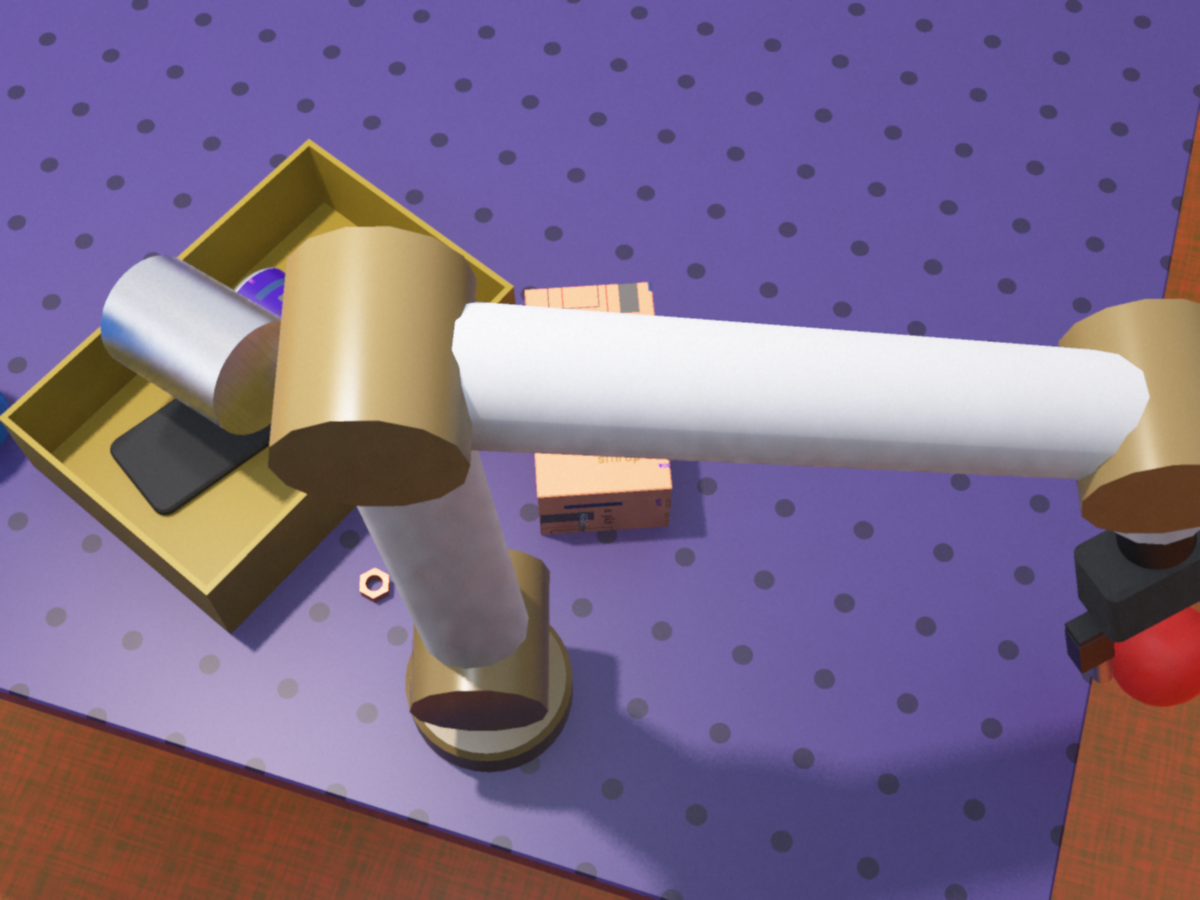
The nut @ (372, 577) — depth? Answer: about 1.122 metres
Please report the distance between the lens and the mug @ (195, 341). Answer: about 1.052 metres
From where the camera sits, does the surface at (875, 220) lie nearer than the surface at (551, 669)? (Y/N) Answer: N
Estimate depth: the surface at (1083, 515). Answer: about 0.809 metres
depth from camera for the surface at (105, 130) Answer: about 1.296 metres
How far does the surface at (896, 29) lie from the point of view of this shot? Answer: about 1.339 metres
